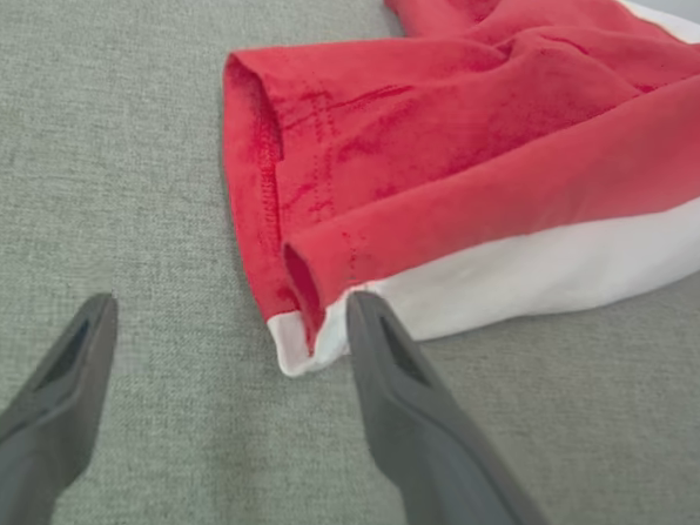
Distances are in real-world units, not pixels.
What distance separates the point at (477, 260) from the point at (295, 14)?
That's roughly 16.8 centimetres.
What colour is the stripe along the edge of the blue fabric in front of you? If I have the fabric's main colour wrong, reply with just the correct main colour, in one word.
Red
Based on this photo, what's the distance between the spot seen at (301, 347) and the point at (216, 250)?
~4.1 centimetres
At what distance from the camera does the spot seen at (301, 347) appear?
The depth is 16.1 centimetres.
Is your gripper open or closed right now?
It is open.
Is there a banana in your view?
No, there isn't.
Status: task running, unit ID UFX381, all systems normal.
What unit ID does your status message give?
UFX381
